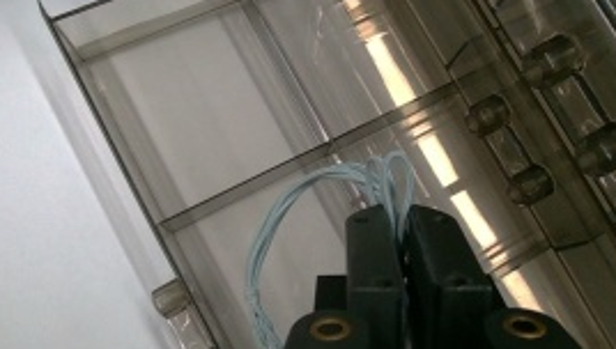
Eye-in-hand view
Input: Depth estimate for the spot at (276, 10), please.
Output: The camera is 8.3 inches from the spot at (276, 10).
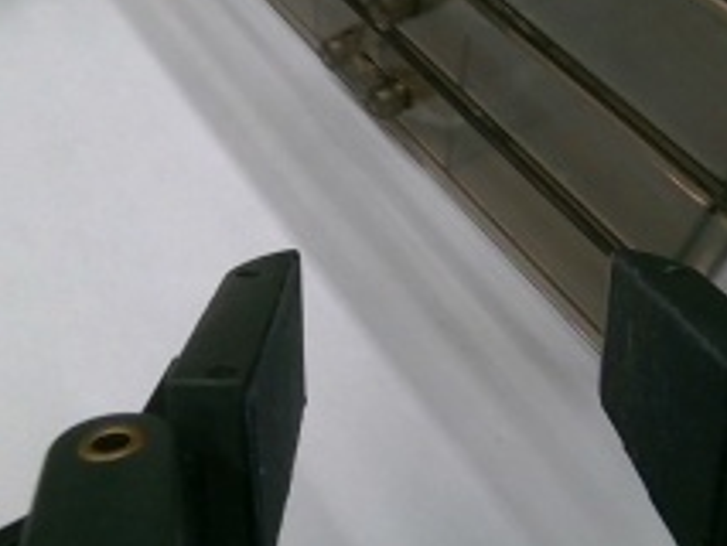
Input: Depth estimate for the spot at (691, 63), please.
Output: The camera is 5.0 inches from the spot at (691, 63).
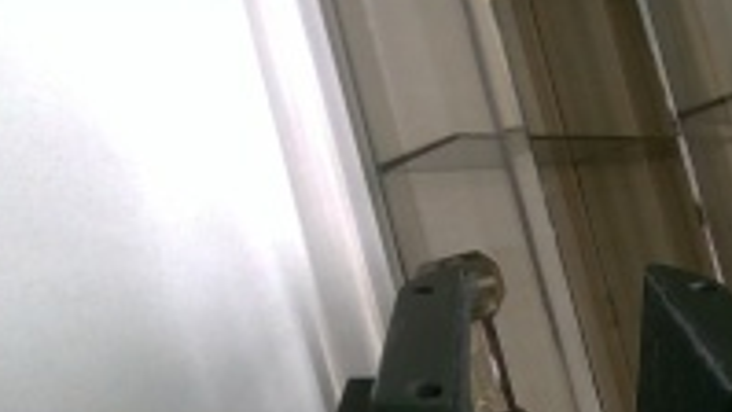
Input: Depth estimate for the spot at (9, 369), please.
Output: The camera is 3.7 inches from the spot at (9, 369).
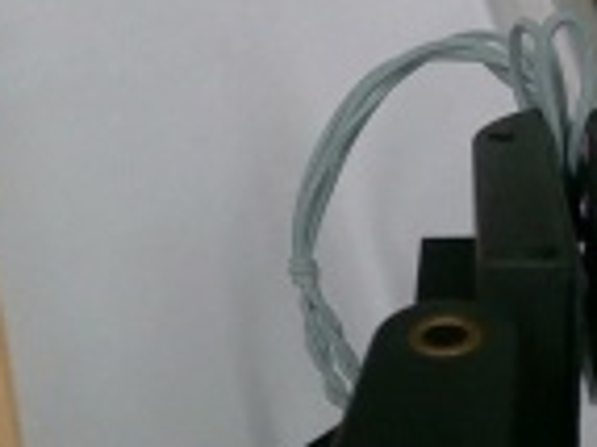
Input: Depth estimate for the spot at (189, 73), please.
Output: The camera is 7.6 inches from the spot at (189, 73).
